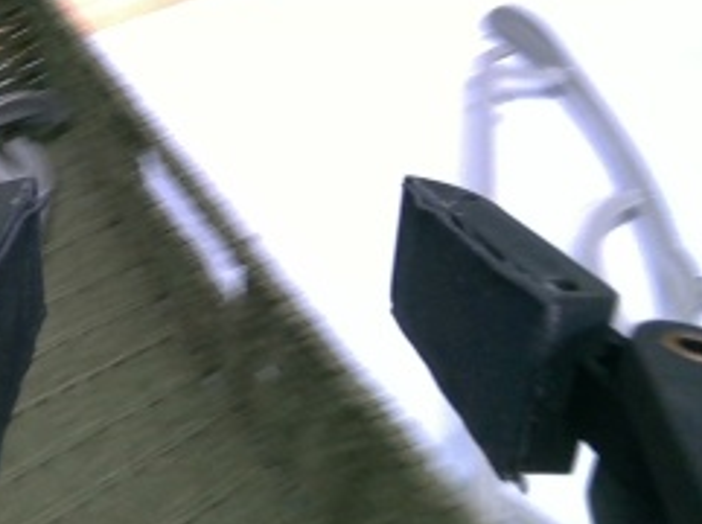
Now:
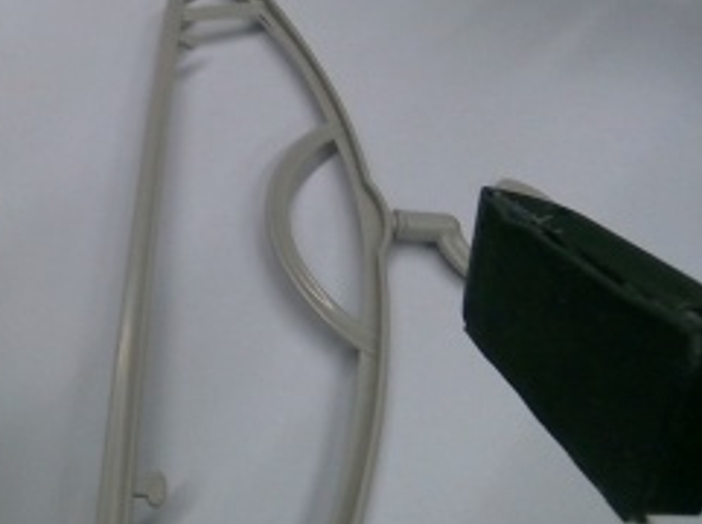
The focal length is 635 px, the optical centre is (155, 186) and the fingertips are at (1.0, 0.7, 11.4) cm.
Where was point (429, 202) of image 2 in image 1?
out of view
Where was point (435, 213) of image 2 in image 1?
out of view
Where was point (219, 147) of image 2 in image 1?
[528, 193]
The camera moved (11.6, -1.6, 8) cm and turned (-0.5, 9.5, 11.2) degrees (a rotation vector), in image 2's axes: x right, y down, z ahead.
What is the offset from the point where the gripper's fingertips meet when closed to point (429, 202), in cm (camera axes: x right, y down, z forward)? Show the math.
Match in image 1: out of view, so can't triangulate
Depth ~ 28.2 cm
Right of the camera = (x - centre x) * depth / focal length = (429 - 155) * 28.2 / 635 = 12.2 cm
Down from the camera = (y - centre y) * depth / focal length = (202 - 186) * 28.2 / 635 = 0.7 cm
From the fingertips = (right, down, depth) - fingertips = (12.2, 0.7, 28.2) - (1.0, 0.7, 11.4) = (11.2, 0.0, 16.8) cm
Would the fingertips close on that exact spot? no
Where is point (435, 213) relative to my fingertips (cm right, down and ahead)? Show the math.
Match in image 1: out of view, so can't triangulate
Depth ~ 26.4 cm
Right of the camera = (x - centre x) * depth / focal length = (435 - 155) * 26.4 / 635 = 11.6 cm
Down from the camera = (y - centre y) * depth / focal length = (213 - 186) * 26.4 / 635 = 1.1 cm
From the fingertips = (right, down, depth) - fingertips = (11.6, 1.1, 26.4) - (1.0, 0.7, 11.4) = (10.6, 0.4, 15.0) cm
Would the fingertips close on that exact spot? no
